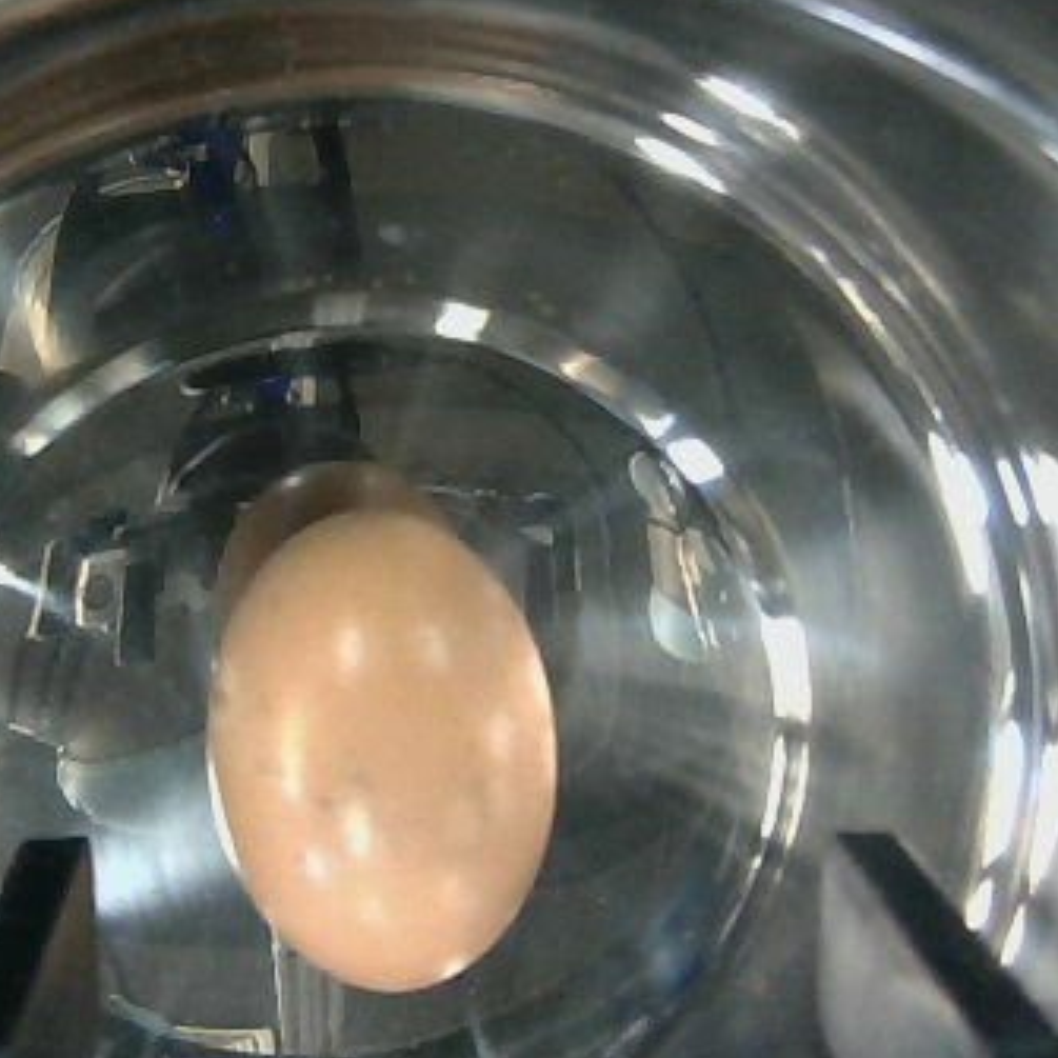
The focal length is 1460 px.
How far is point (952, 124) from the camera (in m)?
0.160
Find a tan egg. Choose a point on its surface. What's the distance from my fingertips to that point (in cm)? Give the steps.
Where the fingertips would meet: at (453, 892), depth ≈ 16.0 cm
Tan egg: at (383, 724), depth ≈ 14.8 cm
Forward = object depth − fingertip depth = 14.8 − 16.0 = -1.2 cm
Right of the fingertips ≈ -0.8 cm
Down from the fingertips ≈ -2.2 cm
Distance = √(forward² + right² + down²) = √((-1.2)² + (-0.8)² + (-2.2)²) = 2.6 cm
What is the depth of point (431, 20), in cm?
18.2
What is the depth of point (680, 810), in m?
0.229
